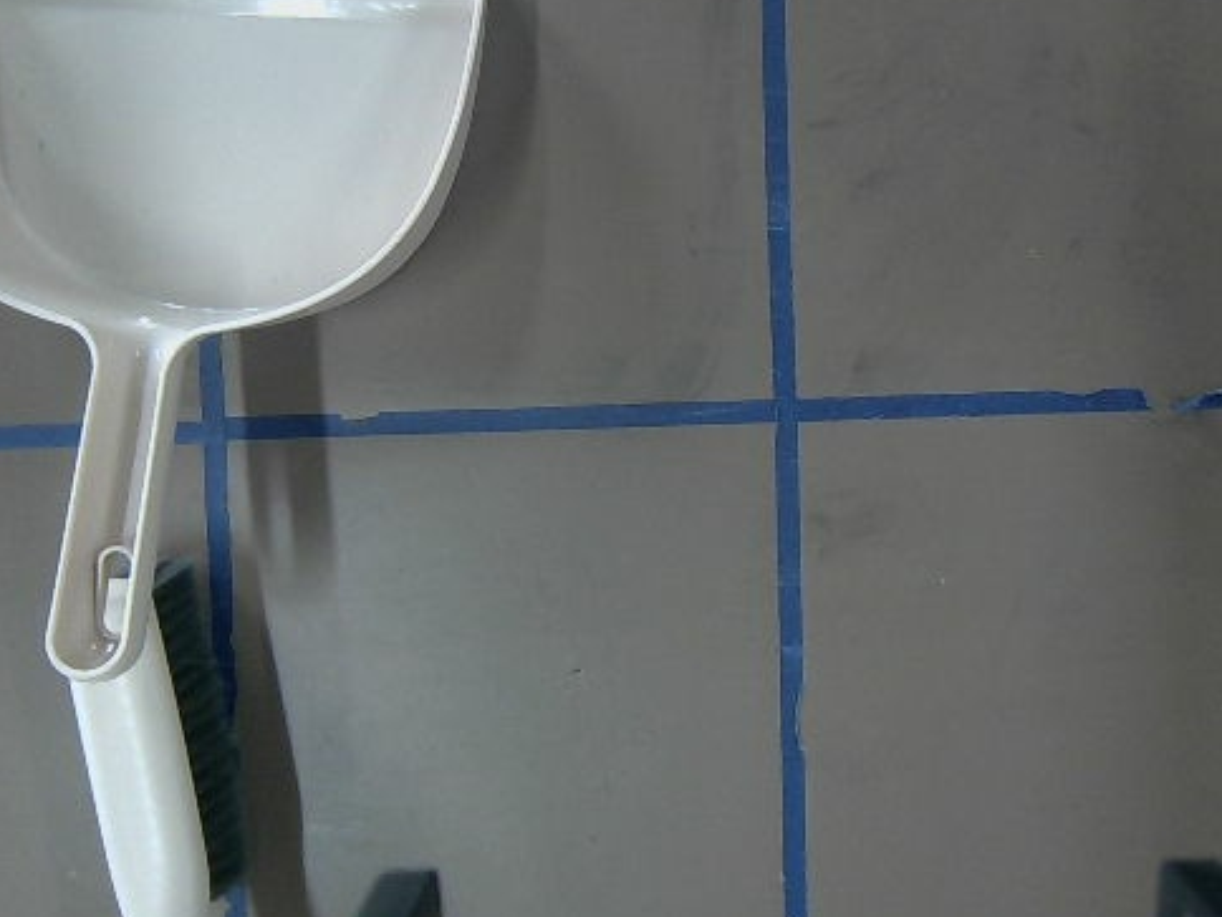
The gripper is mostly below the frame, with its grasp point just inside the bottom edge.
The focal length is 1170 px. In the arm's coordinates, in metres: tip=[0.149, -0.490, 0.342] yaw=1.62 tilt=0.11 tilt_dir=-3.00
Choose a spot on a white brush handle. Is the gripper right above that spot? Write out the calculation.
White brush handle: at (127, 713)
Where the gripper would land: (748, 613)
Error right in the picture ≈ -0.242 m
Error up in the picture ≈ -0.029 m
Picture right, in the arm's axes = (cos(yaw), sin(yaw)) = (cos(1.62), sin(1.62)) = (-0.049, 0.999)
Picture up, in the arm's axes = (-sin(yaw), cos(yaw)) = (-0.999, -0.049)
Move = error right * picture right + error up * picture up = -0.242 * (-0.049, 0.999) + (-0.029) * (-0.999, -0.049) = (0.041, -0.240) m
New position = tip + move = (0.149, -0.490) + (0.041, -0.240) = (0.190, -0.730) m
Length of the move = sqrt(0.041^2 + (-0.240)^2) = 0.243 m
Lined up (within 0.02 m)? 0.243 >= 0.02, so no
